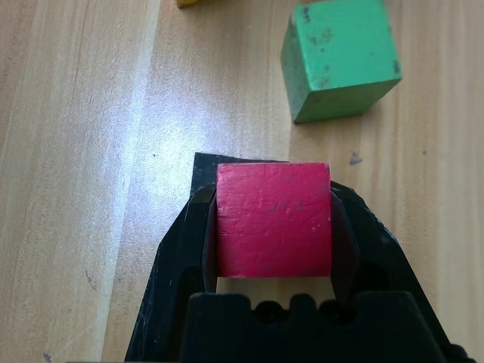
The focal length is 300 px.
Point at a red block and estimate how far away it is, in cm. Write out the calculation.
Location: (273, 204)
Endpoints: (217, 221), (330, 219)
Size in the image = √((330 - 217)² + (221 - 219)²) = 113 px
True size ≈ 3.9 cm
Depth = focal length × true size / size in the image = 300 × 3.9 / 113 = 10.4 cm
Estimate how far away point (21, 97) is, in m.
0.158
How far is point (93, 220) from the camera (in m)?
0.149
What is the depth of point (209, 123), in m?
0.159
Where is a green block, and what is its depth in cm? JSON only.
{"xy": [340, 57], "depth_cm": 12.3}
